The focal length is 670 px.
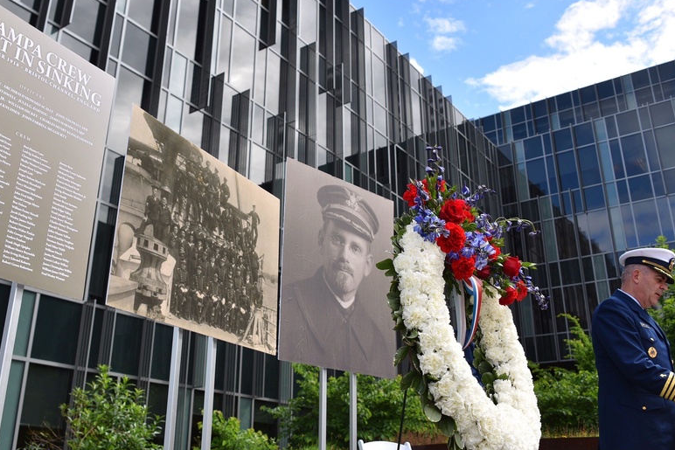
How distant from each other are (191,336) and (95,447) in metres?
5.54

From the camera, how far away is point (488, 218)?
16.8 ft

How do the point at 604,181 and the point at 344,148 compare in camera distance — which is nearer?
the point at 344,148

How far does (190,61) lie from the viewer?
53.8ft

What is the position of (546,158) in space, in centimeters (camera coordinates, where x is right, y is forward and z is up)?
(1079, 3497, 344)

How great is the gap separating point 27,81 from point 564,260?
102ft

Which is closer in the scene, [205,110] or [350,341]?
[350,341]

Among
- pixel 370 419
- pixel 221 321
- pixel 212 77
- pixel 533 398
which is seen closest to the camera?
pixel 533 398

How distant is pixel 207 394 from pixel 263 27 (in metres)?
15.5

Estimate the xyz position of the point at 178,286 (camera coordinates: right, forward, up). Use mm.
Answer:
(-1280, 5362, -493)

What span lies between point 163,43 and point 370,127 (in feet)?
30.7

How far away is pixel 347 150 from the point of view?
21.4 metres

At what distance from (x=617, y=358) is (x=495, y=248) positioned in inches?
41.7

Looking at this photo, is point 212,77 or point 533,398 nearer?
point 533,398

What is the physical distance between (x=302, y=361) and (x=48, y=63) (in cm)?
310

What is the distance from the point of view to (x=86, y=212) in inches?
182

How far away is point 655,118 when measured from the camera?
32100 mm

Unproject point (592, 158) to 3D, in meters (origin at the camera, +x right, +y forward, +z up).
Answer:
(12.53, 33.46, 3.28)

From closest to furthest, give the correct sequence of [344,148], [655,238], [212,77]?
[212,77]
[344,148]
[655,238]

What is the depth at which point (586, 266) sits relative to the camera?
31.6 meters

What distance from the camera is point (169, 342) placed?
14.6 m

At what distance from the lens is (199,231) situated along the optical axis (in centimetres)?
568

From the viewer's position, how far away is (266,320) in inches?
258
